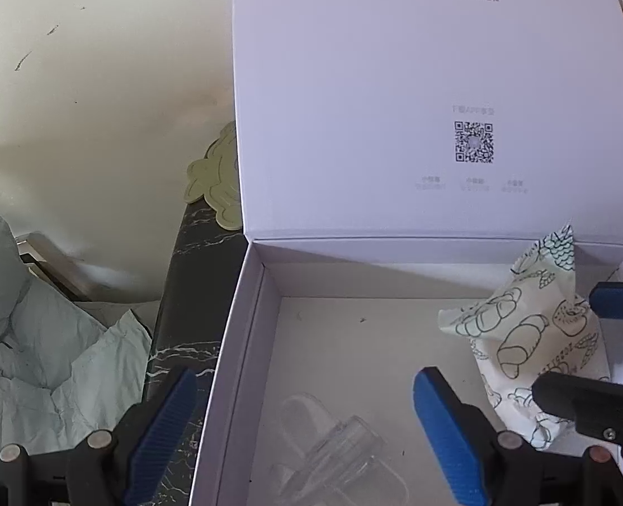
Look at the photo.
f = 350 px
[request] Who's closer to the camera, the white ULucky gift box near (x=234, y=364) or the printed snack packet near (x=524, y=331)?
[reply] the printed snack packet
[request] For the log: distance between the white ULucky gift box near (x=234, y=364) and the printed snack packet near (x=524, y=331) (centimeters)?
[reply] 12.6 centimeters
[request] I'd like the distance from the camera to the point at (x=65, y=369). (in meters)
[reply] 0.464 meters
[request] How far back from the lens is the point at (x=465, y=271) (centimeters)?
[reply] 17.1 centimeters
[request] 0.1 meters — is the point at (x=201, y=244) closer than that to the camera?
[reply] no
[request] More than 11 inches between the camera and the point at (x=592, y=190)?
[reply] no
